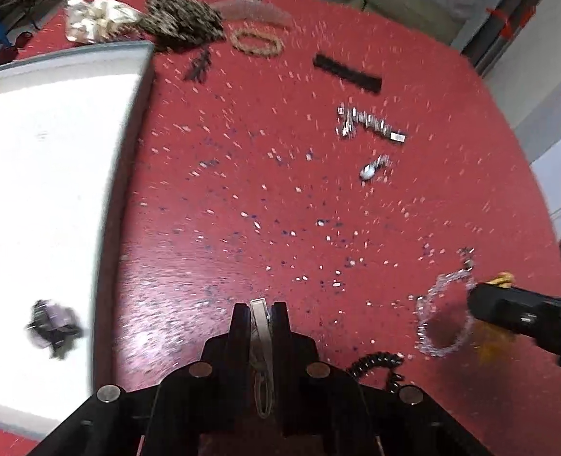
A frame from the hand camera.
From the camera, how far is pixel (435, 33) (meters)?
0.843 m
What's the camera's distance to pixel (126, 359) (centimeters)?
13.9 cm
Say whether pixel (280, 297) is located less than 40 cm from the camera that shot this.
Yes
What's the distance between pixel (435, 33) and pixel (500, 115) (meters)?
0.718 m
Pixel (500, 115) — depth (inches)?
15.9 in
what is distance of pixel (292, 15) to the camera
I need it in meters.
0.345 m
